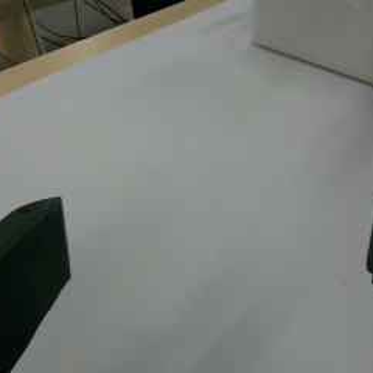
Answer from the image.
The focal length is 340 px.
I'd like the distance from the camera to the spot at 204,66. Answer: Approximately 15.5 in.
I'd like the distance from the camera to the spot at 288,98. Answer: Approximately 13.5 in.
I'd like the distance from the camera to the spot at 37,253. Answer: Approximately 3.1 in.
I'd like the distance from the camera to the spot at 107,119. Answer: Approximately 12.6 in.
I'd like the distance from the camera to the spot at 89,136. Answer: Approximately 11.9 in.
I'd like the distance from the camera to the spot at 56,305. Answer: Approximately 7.6 in.
